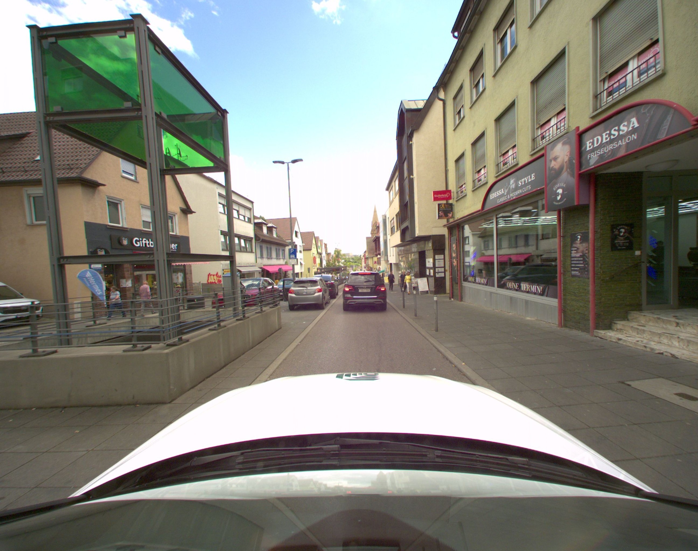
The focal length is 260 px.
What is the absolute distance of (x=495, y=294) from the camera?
351 inches

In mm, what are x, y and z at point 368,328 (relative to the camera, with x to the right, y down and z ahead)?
(415, 1545, 7535)

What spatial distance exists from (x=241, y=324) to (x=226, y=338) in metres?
0.61

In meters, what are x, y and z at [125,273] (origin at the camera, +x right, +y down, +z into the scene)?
(-12.14, -0.01, 13.91)

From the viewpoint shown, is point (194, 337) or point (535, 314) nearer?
point (194, 337)

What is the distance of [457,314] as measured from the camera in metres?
8.71

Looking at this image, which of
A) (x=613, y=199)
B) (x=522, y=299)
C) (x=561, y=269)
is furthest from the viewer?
(x=522, y=299)

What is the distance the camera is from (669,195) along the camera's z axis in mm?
5009

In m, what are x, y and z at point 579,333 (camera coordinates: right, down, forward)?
(4.55, 1.19, 5.28)

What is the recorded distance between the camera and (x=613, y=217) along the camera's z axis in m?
5.01

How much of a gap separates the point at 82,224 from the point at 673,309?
1992 cm

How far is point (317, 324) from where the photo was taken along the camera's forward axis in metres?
8.19

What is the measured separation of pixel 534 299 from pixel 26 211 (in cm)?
2071

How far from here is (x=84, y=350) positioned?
10.7ft

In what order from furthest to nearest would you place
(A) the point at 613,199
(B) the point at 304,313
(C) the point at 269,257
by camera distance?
1. (C) the point at 269,257
2. (B) the point at 304,313
3. (A) the point at 613,199

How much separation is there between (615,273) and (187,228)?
73.7 feet

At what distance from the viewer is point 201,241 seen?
23.6 m

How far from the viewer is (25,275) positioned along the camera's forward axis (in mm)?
12109

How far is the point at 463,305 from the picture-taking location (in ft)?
33.8

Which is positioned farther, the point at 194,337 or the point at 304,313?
the point at 304,313

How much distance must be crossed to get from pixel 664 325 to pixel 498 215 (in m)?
5.27

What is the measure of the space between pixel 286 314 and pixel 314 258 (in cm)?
5823

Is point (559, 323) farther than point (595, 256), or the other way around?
point (559, 323)
